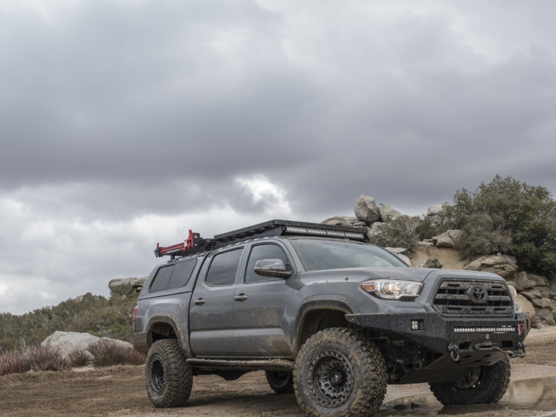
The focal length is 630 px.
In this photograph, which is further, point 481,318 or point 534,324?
point 534,324

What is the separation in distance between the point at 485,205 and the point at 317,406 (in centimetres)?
3192

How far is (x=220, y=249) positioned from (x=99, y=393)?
15.6ft

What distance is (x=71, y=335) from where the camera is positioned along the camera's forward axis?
68.1 feet

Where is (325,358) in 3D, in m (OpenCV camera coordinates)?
(0.47, 1.48, 6.17)

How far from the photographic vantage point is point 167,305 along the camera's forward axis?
915 centimetres

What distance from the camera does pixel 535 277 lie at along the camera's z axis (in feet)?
111

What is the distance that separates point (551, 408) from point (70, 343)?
16558mm

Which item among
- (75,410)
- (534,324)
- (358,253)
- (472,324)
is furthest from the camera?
(534,324)

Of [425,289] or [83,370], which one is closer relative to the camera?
[425,289]

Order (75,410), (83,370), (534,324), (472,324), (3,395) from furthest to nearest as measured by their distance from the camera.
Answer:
1. (534,324)
2. (83,370)
3. (3,395)
4. (75,410)
5. (472,324)

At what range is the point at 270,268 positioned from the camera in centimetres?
667

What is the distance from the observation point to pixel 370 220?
42.2 m

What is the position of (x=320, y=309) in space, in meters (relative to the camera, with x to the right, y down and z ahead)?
(0.45, 1.06, 6.56)

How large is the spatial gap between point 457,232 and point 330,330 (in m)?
31.1

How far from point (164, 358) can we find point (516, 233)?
1139 inches

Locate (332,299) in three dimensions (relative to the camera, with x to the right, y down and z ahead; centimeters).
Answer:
(55, 91, 624)

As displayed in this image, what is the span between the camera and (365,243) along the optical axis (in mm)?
8225

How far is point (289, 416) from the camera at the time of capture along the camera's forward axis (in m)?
7.09

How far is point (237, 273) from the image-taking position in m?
7.94

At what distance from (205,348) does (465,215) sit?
31257 millimetres

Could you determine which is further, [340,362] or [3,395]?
[3,395]

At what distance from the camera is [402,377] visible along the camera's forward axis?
6107 millimetres
